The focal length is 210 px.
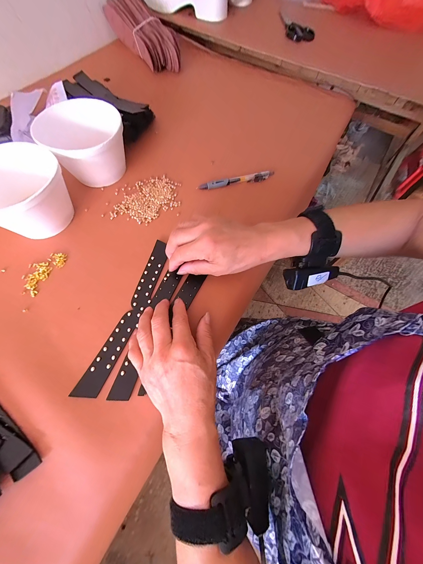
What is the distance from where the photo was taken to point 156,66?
501 millimetres

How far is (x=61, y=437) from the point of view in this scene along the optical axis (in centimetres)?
21.8

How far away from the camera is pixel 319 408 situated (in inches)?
7.73

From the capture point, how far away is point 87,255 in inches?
12.29

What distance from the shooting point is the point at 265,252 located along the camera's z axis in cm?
25.3

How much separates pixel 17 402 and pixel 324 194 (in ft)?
4.798

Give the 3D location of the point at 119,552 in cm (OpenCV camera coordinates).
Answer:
(-30.6, 89.7, 69.1)

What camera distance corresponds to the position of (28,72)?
19.47 inches

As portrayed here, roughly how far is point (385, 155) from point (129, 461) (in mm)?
1771

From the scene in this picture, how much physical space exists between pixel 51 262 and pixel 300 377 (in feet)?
1.181

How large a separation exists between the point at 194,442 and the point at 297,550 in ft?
0.329

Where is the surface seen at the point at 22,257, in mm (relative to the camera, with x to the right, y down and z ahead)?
(-281, -37, 309)

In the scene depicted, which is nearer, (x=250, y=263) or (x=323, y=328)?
(x=250, y=263)

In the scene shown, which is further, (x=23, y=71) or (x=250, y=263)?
(x=23, y=71)

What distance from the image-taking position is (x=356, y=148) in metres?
1.175

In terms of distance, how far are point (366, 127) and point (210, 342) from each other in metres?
1.537

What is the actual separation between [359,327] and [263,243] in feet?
0.437

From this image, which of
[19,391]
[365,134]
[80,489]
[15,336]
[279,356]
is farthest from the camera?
[365,134]

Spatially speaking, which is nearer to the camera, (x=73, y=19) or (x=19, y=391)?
(x=19, y=391)

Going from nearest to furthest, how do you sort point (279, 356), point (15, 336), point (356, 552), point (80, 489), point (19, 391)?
point (356, 552), point (80, 489), point (19, 391), point (15, 336), point (279, 356)

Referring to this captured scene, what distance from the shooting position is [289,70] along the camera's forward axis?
0.462 metres

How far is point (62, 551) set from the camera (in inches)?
7.31

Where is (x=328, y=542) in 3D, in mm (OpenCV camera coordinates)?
(76, 169, 135)
